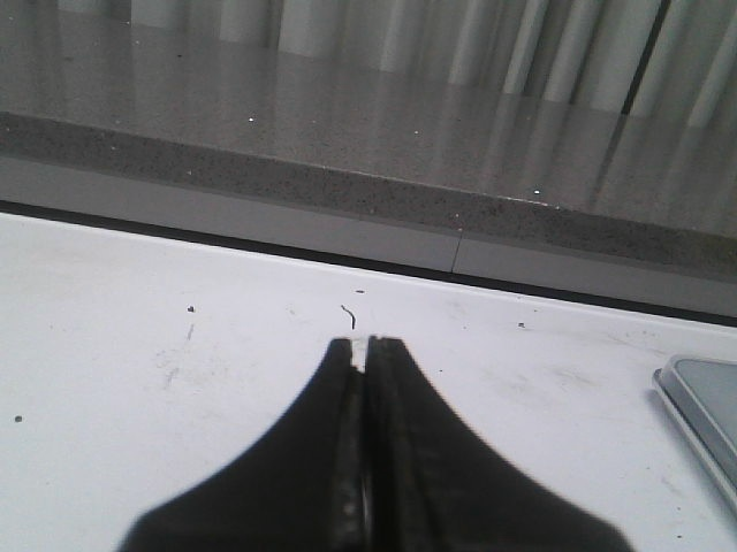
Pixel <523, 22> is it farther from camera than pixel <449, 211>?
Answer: yes
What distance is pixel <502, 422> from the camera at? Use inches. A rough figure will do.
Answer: approx. 15 in
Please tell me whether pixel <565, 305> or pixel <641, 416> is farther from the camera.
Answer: pixel <565, 305>
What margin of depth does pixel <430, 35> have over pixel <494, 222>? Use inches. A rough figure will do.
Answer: approx. 23 in
